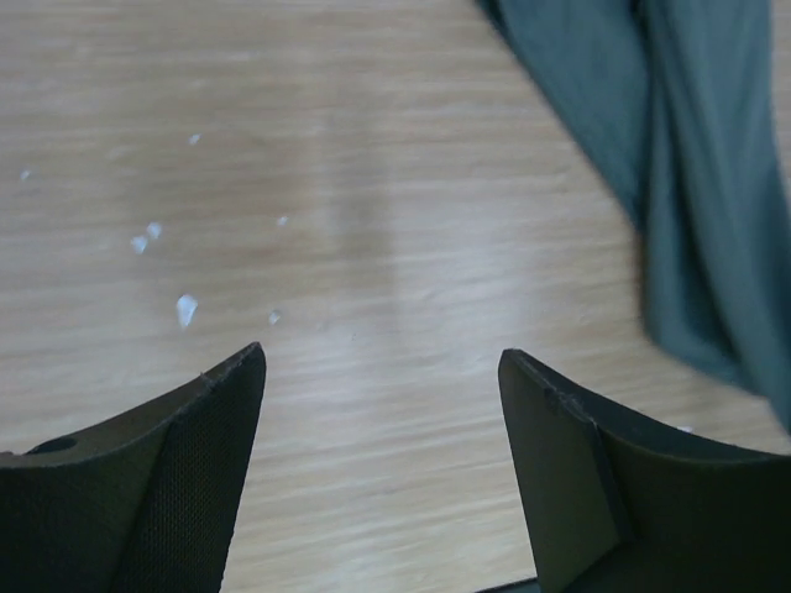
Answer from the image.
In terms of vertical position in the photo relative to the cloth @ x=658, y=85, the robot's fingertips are further down.
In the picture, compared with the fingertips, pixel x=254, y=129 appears higher.
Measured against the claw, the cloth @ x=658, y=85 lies right.
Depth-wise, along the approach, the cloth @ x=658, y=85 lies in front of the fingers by 196 mm.
